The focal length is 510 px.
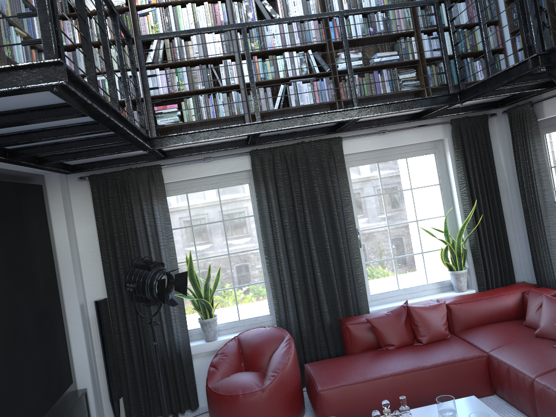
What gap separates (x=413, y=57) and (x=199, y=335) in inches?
138

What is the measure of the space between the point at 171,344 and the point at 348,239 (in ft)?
6.47

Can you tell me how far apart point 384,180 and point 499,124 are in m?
1.36

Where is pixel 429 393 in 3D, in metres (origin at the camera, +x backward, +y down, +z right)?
(-4.15, 1.48, 1.21)

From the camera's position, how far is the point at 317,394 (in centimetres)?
411

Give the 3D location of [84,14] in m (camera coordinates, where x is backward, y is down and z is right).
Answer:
(-2.47, -0.95, -0.95)

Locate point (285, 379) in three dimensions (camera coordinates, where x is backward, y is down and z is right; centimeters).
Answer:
(-425, 139, 6)

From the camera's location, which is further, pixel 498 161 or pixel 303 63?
pixel 498 161

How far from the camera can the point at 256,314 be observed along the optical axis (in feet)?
17.2

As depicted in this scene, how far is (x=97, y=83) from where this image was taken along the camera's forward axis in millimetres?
2501

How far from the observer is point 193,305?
509 cm

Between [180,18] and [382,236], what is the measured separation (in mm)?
2961

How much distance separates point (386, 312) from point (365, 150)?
1.63 m

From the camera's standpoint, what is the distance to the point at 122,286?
4.85 meters

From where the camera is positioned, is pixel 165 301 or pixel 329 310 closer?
pixel 165 301

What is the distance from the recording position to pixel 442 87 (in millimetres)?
5077

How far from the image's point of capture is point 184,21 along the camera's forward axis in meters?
4.76

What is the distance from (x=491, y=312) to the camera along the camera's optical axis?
488 cm

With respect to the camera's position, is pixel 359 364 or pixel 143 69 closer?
pixel 143 69

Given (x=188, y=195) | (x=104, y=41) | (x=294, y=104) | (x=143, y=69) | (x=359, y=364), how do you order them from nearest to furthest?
(x=104, y=41)
(x=143, y=69)
(x=359, y=364)
(x=294, y=104)
(x=188, y=195)

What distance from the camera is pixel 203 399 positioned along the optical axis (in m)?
5.07

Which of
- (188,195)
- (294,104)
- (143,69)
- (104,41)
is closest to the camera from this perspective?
(104,41)

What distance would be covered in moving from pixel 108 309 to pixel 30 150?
6.20 feet
